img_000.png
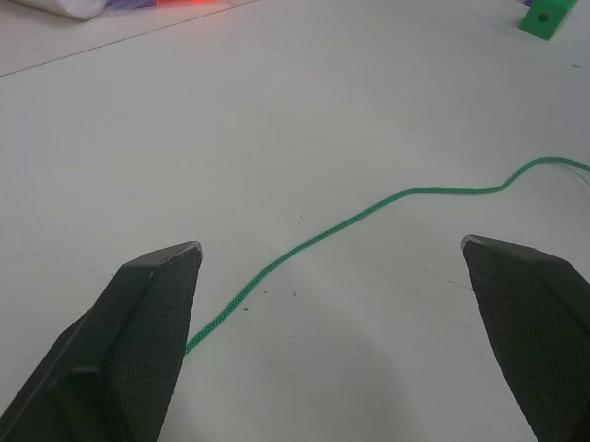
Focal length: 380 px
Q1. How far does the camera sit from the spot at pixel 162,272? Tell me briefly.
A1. I'd say 76 mm.

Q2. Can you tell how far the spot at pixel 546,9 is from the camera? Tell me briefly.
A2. Around 345 mm.

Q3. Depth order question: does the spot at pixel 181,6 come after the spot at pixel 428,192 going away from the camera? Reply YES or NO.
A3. YES

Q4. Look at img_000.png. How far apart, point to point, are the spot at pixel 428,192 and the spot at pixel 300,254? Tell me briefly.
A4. It comes to 81 mm.

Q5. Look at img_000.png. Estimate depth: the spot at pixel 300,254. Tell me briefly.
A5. The depth is 167 mm.

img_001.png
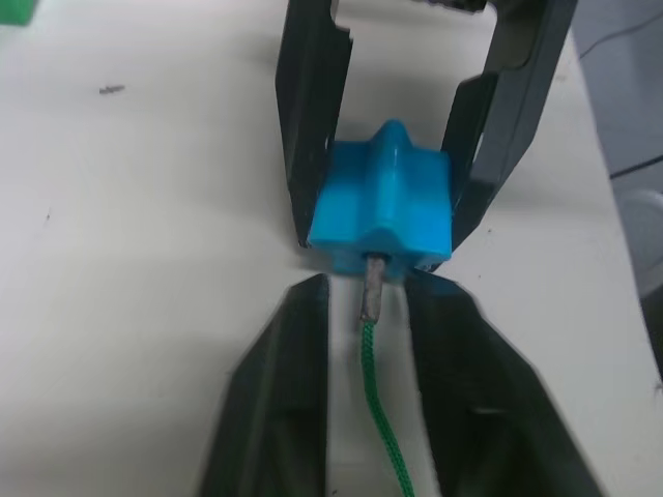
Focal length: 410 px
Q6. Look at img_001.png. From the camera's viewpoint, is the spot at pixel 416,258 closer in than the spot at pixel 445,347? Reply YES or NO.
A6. NO

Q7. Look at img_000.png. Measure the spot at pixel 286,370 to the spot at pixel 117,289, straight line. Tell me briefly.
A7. ~80 mm

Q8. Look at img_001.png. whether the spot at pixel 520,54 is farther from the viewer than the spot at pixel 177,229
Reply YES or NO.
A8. NO

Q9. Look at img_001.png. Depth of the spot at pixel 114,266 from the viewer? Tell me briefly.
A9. Roughly 105 mm.

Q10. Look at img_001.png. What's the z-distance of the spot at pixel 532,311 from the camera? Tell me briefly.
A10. That's 112 mm.

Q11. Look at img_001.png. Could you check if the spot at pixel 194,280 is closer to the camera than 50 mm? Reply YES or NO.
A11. NO

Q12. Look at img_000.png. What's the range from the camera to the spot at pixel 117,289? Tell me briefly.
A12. Somewhere near 69 mm.

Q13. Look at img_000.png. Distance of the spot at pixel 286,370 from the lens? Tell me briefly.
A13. Estimated at 132 mm.

